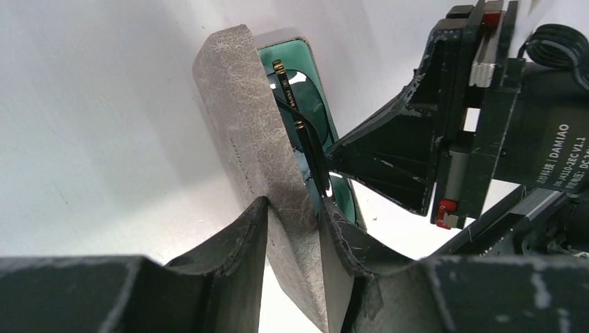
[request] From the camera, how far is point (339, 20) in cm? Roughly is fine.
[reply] Roughly 23 centimeters.
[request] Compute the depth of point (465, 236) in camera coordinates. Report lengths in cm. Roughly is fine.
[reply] 32 centimeters.
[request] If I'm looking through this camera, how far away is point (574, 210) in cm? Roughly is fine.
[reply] 36 centimeters or so.
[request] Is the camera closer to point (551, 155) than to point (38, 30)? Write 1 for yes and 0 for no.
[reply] 1
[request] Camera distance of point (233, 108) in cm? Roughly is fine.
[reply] Around 13 centimeters.
